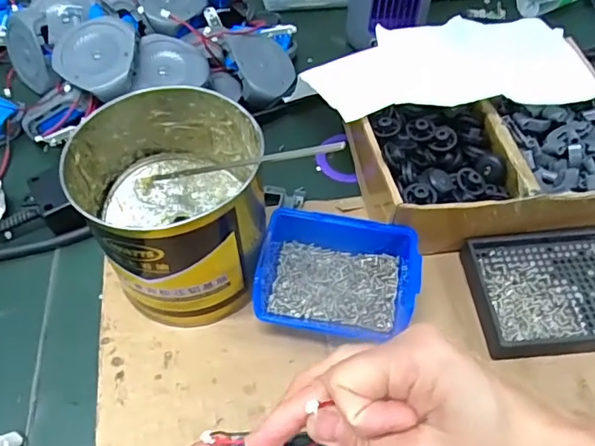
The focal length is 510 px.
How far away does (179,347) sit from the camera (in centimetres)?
36.6

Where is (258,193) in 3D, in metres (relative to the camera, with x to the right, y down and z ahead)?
(-0.026, -0.020, 0.343)

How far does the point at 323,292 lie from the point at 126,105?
0.635 feet

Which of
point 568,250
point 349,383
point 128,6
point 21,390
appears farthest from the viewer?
point 128,6

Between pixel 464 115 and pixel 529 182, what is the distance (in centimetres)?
8.1

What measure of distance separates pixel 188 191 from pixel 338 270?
0.131m

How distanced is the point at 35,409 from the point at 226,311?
0.466ft

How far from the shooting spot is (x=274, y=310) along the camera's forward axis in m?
0.367

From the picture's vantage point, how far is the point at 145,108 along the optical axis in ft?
1.172

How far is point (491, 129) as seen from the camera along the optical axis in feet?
1.321

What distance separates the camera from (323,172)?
471 millimetres

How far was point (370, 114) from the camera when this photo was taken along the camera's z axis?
405 millimetres

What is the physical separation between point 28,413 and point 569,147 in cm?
43.7

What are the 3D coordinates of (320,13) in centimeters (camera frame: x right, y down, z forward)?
(2.8, -25.1, 61.4)

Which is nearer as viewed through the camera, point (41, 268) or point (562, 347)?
point (562, 347)

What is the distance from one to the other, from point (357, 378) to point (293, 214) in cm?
18.4

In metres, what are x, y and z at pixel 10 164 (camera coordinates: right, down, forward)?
(-0.264, -0.054, 0.470)

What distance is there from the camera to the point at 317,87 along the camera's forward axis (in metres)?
0.433

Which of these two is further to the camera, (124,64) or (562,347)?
(124,64)

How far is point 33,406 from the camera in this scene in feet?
1.136

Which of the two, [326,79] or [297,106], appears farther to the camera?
[297,106]

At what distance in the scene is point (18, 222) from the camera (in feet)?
1.393

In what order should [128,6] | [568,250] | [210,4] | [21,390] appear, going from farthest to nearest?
[210,4] → [128,6] → [568,250] → [21,390]
